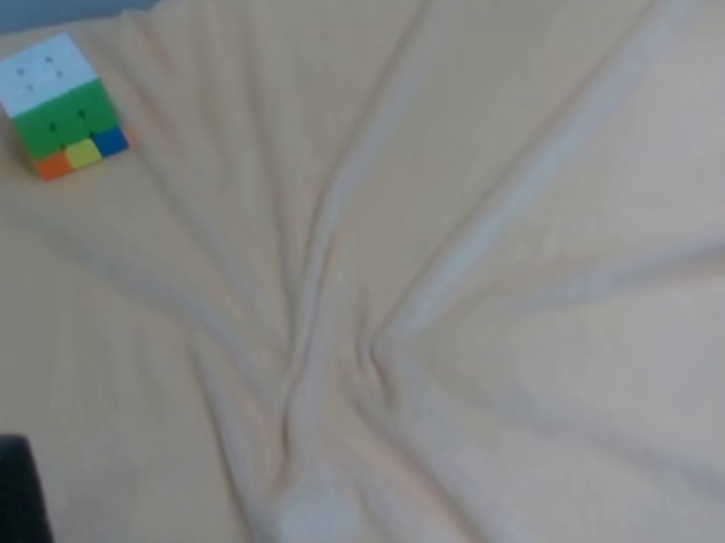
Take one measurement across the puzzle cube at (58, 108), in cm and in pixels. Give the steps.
Physical span ≈ 7.7 cm
Edges: (29, 46), (85, 166)
Apparent span = √((85 - 29)² + (166 - 46)²) = 132 px
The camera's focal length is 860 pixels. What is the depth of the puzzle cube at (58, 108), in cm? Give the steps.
Depth = focal length × physical span / apparent span = 860 × 7.7 / 132 = 50.2 cm
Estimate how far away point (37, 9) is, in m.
0.65
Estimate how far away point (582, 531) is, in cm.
38.1
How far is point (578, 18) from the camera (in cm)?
58.2
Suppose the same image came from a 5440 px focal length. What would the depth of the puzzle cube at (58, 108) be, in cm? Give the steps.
Depth = focal length × physical span / apparent span = 5440 × 7.7 / 132 = 317.3 cm
